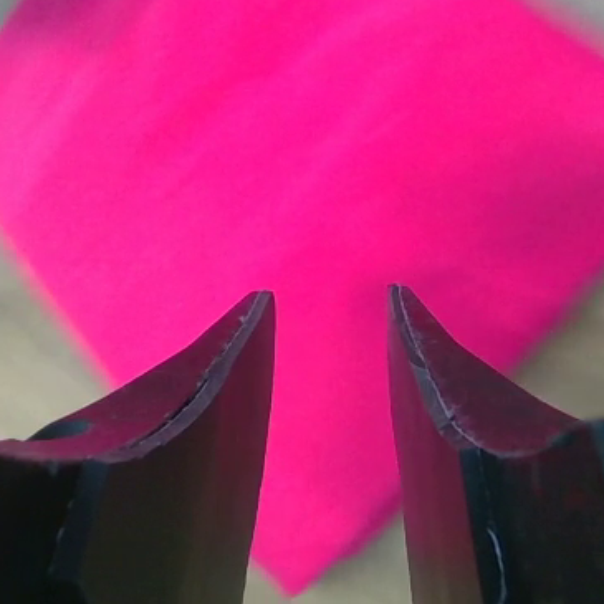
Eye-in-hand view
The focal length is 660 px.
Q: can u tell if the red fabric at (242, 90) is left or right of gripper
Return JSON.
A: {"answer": "left"}
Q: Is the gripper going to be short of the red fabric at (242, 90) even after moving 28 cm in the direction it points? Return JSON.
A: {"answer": false}
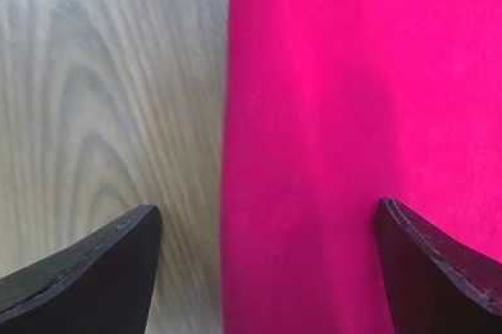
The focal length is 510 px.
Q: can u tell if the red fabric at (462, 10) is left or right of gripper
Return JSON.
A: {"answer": "right"}
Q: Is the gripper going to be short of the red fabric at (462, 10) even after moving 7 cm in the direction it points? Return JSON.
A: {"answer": false}
